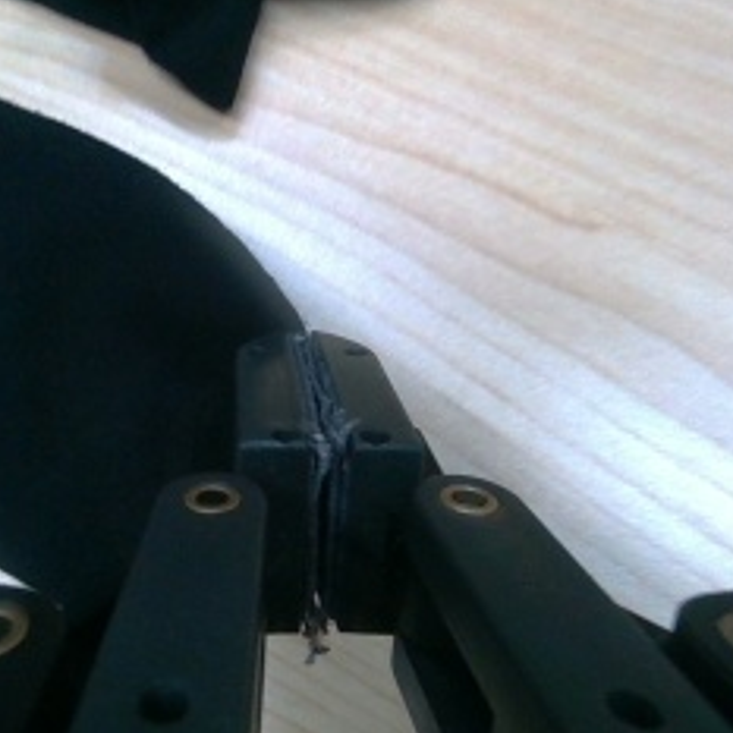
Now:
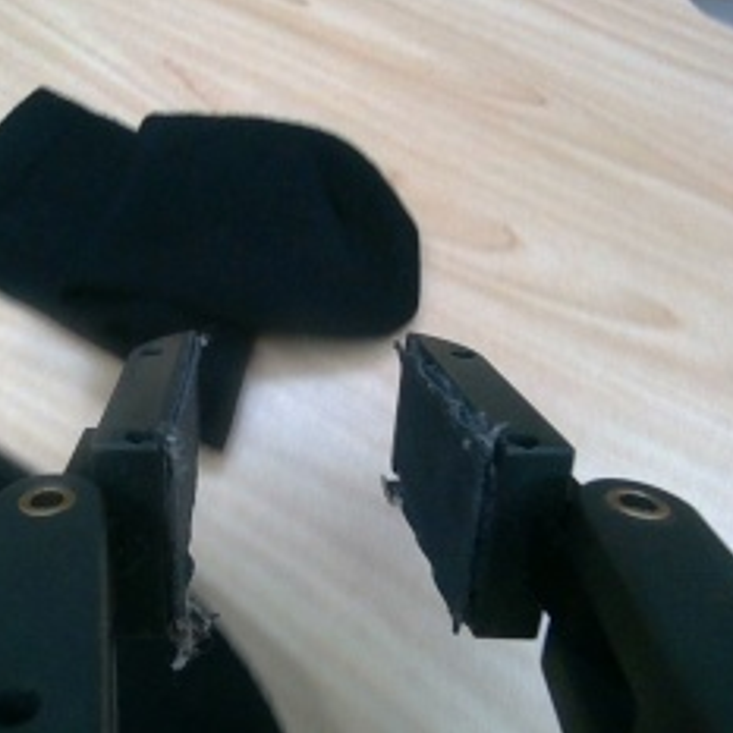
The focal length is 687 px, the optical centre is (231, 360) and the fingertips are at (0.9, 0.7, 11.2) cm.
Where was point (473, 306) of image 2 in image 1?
out of view
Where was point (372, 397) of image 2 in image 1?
[403, 48]
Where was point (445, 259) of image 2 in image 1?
out of view
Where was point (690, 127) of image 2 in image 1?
out of view
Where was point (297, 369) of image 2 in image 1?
[314, 28]
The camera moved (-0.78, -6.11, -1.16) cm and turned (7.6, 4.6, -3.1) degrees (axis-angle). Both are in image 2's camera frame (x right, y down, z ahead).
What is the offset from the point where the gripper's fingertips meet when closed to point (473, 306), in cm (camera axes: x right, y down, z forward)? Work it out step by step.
Match in image 1: out of view, so can't triangulate
Depth ≈ 20.1 cm
Right of the camera = (x − centre x) × depth / focal length = (473 − 231) × 20.1 / 687 = 7.1 cm
Down from the camera = (y − centre y) × depth / focal length = (306 − 360) × 20.1 / 687 = -1.6 cm
From the fingertips = (right, down, depth) − fingertips = (7.1, -1.6, 20.1) − (0.9, 0.7, 11.2) = (6.2, -2.3, 8.9) cm
Would closing now pinch that exact spot? no
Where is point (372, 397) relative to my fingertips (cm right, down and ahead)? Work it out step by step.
Match in image 1: (403, 48)
Lens distortion: small
Corrected for the turn = (403, 48) rotated by (-7.6, -4.6, 3.1) degrees = (352, 164)
Disparity in y = 164 − 397 = -233 px
Pixels from centre = 164 − 360 = -196 px
Depth = (focal length × move down − pixels from centre × move ahead) / disparity = (687 × (-6.11) − (-196) × (-1.16)) / (-233) = (-4197.57 − 227.36) / (-233) = -4424.93 / (-233) = 19.0 cm
Right of the camera = (x − centre x) × depth / focal length = (372 − 231) × 19.0 / 687 = 3.9 cm
Down from the camera = (y − centre y) × depth / focal length = (397 − 360) × 19.0 / 687 = 1.0 cm
From the fingertips = (right, down, depth) − fingertips = (3.9, 1.0, 19.0) − (0.9, 0.7, 11.2) = (3.0, 0.3, 7.8) cm
Would closing now pinch that exact spot? no
